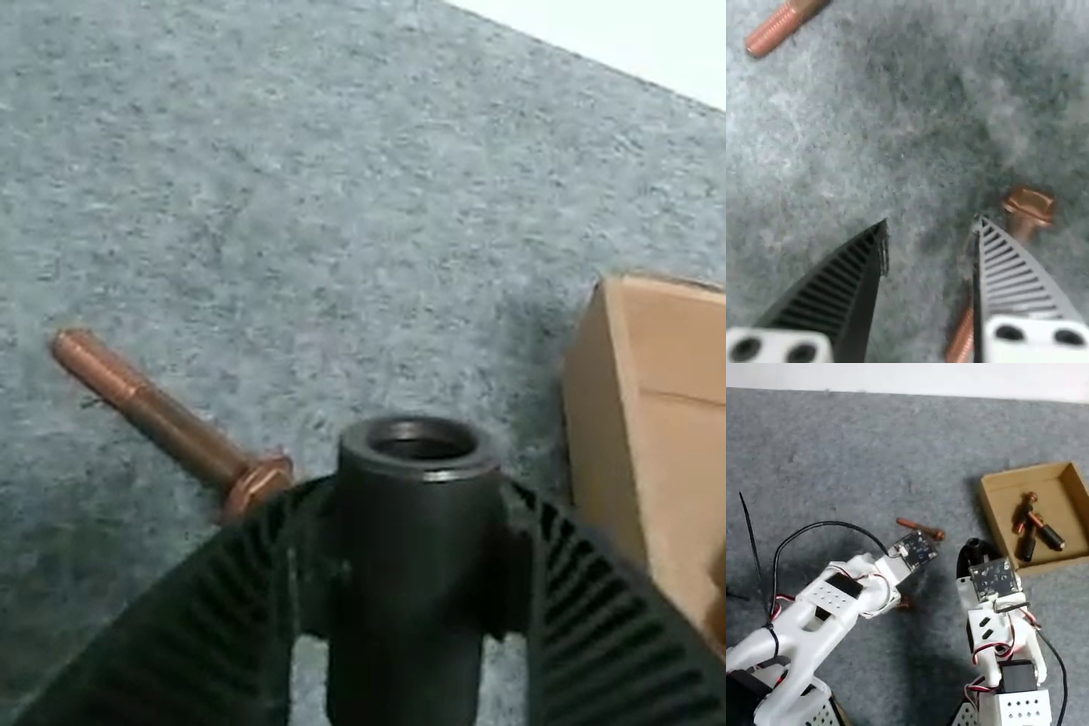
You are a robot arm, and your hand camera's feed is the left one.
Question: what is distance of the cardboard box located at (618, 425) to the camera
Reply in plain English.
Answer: I'd say 8.9 inches.

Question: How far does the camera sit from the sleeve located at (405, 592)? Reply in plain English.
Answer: The sleeve located at (405, 592) sits about 4.7 inches away.

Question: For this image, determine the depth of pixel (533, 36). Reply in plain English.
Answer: That's 17.0 inches.

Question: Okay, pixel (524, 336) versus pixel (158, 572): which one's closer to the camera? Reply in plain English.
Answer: pixel (158, 572)

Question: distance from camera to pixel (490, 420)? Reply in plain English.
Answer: It's roughly 10.6 inches from the lens.

